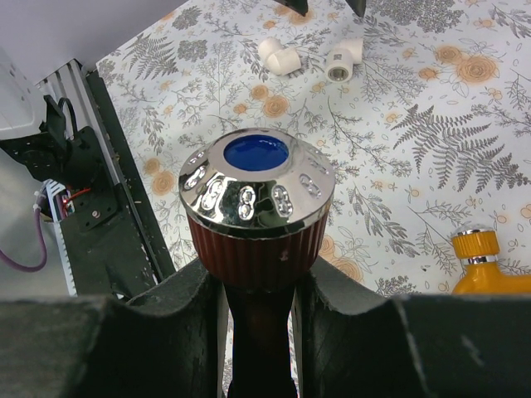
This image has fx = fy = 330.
Side to side, the width of the white elbow fitting seen at (283, 61) is about 2.0 in.
From where the picture was taken, the orange faucet is about 11.9 in away.
Seen from the camera, the white elbow fitting seen at (283, 61) lies at a depth of 18.4 in.
